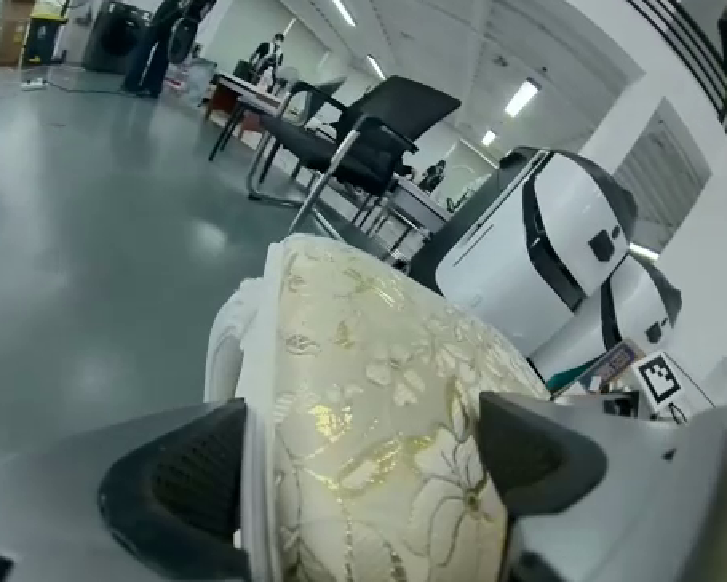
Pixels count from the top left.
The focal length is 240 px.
**Question:** The point at (555, 237) is how far from the camera?
**Answer:** The point at (555, 237) appears at a camera distance of 0.73 m.

**Question:** The point at (345, 231) is how far from the camera?
**Answer:** The point at (345, 231) appears at a camera distance of 1.68 m.

**Question:** The point at (296, 173) is how far from the camera?
**Answer:** The point at (296, 173) appears at a camera distance of 1.90 m.

**Question:** The point at (173, 218) is how far from the camera?
**Answer:** The point at (173, 218) appears at a camera distance of 0.75 m.

**Question:** The point at (409, 229) is how far from the camera?
**Answer:** The point at (409, 229) appears at a camera distance of 1.90 m.

**Question:** The point at (336, 192) is how far from the camera?
**Answer:** The point at (336, 192) appears at a camera distance of 2.03 m.

**Question:** Give me the depth of the point at (365, 187).
**Answer:** The point at (365, 187) sits 1.03 m from the camera.

